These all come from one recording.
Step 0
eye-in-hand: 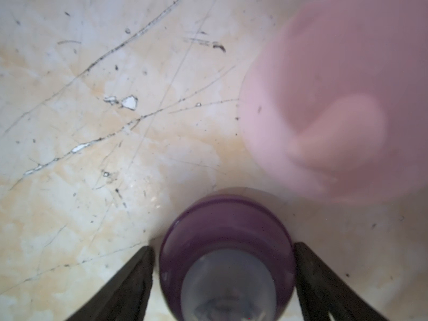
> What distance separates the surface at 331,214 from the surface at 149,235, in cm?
9.9 cm
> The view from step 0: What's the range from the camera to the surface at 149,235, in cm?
9.9 cm
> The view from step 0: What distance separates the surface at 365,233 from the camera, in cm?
9.5 cm
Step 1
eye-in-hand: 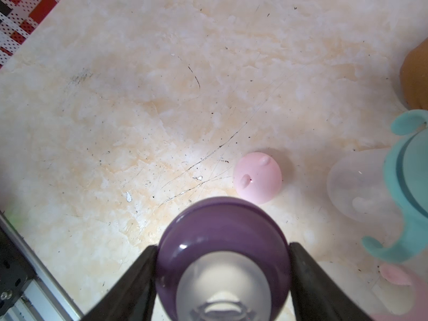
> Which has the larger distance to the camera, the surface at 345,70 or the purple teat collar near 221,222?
the surface at 345,70
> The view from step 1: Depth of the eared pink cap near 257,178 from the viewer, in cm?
21.9 cm
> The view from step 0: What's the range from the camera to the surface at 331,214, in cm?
9.4 cm
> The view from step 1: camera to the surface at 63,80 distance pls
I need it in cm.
36.8 cm
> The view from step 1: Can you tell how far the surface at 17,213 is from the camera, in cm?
32.6 cm
